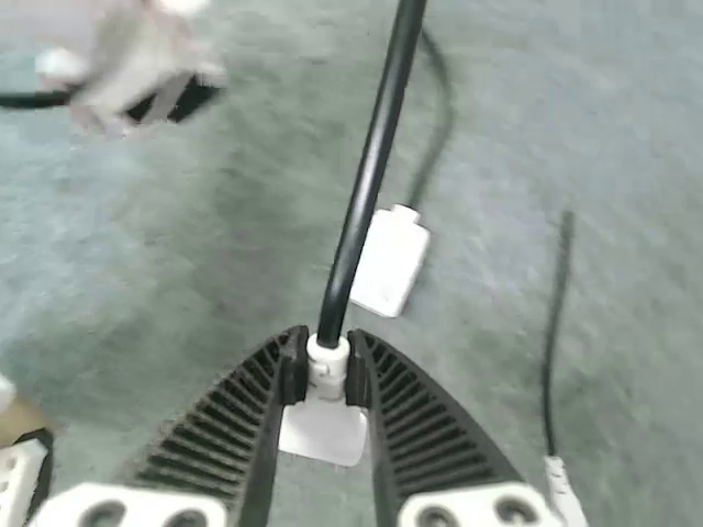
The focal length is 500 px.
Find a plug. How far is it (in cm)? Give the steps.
Pixel: (397, 244)
Edge pixels: (375, 311), (407, 208)
Apparent size = √((407 - 375)² + (311 - 208)²) = 108 px
True size ≈ 6.0 cm
Distance from the camera = focal length × true size / apparent size = 500 × 6.0 / 108 = 27.8 cm
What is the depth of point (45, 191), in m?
0.28
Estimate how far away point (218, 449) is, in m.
0.09
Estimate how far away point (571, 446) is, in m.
0.25
